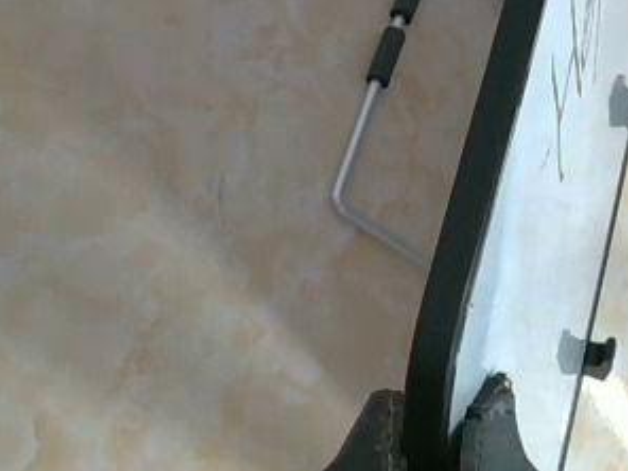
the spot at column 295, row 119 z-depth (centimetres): 33.5
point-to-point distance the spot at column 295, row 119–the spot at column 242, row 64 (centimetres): 2.9
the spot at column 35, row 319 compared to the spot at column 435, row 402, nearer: spot at column 435, row 402
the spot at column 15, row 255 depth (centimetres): 26.9
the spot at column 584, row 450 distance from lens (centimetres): 41.2
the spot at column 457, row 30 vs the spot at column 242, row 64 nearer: spot at column 242, row 64
